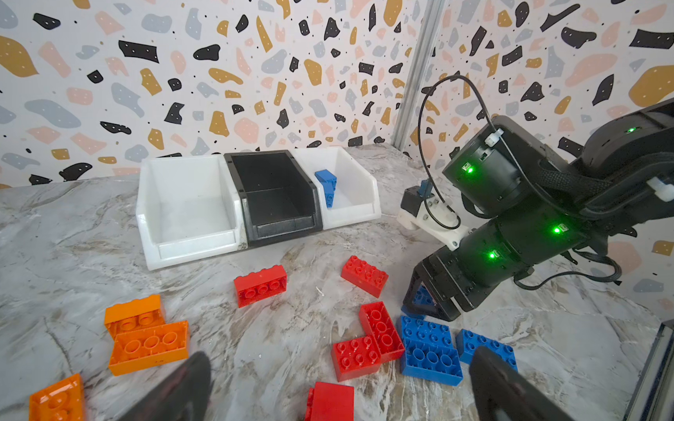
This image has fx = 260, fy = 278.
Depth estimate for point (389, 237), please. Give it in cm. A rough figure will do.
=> approximately 49cm
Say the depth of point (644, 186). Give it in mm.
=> approximately 167mm
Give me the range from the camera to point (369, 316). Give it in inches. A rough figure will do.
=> approximately 13in
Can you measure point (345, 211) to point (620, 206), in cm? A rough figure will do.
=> approximately 34cm
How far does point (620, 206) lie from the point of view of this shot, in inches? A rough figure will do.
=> approximately 7in
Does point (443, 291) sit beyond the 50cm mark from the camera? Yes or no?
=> no
